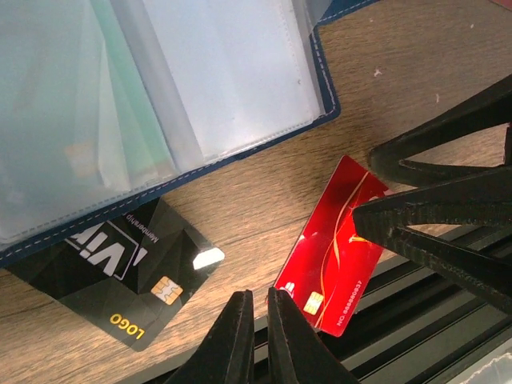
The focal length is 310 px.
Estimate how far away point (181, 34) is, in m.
0.110
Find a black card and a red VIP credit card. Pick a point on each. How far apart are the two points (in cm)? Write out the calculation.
Black card: at (126, 272), depth ≈ 12.4 cm
Red VIP credit card: at (326, 272), depth ≈ 16.3 cm
Difference in the image plane ≈ 8.8 cm
Depth difference = 16.3 - 12.4 = 3.9 cm
Distance = sqrt(difference in the image plane^2 + depth difference^2) = sqrt(8.8^2 + 3.9^2) = 9.6 cm
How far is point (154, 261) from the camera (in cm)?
12.8
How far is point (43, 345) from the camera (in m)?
0.116
